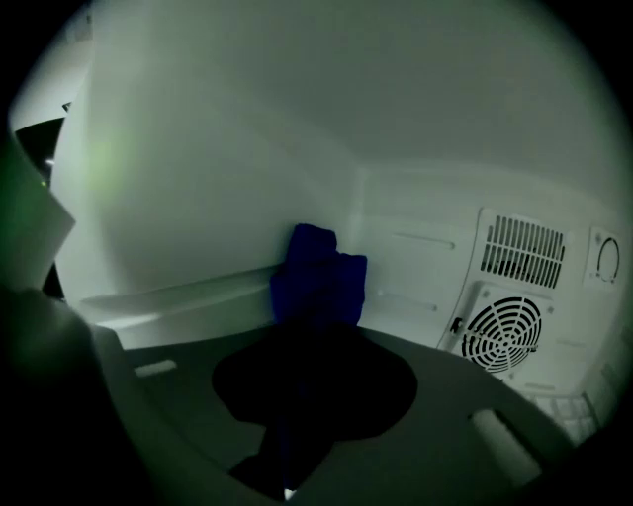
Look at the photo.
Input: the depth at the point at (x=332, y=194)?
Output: 12.5 cm.
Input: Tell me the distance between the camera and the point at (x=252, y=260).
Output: 8.2 cm.
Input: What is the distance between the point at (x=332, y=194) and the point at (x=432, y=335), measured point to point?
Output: 16.3 cm.
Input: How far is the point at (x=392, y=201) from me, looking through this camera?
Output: 12.6 cm.
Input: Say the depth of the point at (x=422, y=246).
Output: 11.4 cm.
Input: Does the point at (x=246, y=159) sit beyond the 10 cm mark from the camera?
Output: No.
